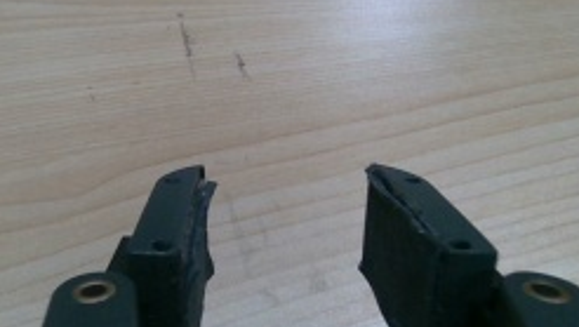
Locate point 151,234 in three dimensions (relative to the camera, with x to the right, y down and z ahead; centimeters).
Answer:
(-2.2, 1.1, 7.9)

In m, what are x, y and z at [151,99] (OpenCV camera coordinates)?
(-0.056, -0.026, 0.203)

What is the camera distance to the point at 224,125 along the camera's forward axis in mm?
200

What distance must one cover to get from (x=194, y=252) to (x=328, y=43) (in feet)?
0.554

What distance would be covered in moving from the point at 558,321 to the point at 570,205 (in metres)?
0.150

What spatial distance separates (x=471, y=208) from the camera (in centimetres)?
19.3

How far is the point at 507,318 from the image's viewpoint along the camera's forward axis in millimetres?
72

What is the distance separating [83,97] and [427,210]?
0.158 meters

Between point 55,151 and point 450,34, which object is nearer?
point 55,151

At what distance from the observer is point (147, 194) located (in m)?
0.178

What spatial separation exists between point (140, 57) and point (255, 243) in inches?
3.93

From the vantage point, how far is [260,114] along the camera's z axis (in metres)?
0.206

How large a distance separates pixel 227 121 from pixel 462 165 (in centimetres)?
9.2

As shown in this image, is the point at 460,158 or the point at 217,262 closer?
the point at 217,262

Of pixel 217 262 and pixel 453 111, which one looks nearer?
pixel 217 262

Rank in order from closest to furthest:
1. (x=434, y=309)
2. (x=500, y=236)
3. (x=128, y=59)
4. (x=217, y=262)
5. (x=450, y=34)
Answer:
(x=434, y=309) → (x=217, y=262) → (x=500, y=236) → (x=128, y=59) → (x=450, y=34)

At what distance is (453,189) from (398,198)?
0.364ft

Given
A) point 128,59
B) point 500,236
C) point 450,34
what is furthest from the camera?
point 450,34

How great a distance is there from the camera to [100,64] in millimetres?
211

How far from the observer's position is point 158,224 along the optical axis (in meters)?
0.081

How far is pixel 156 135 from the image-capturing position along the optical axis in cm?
19.3

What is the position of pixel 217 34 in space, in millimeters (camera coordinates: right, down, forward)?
(-33, -58, 231)

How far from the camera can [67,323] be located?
6.1 centimetres
